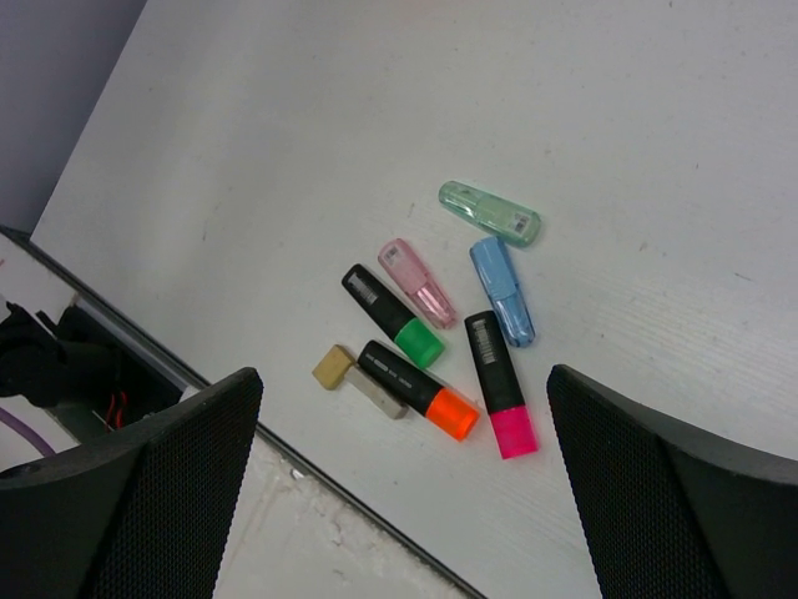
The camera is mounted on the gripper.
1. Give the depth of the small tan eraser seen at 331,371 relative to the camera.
Maybe 39.9 centimetres.
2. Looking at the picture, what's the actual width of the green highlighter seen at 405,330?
My estimate is 2.5 centimetres.
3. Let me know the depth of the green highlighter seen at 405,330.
The depth is 37.6 centimetres.
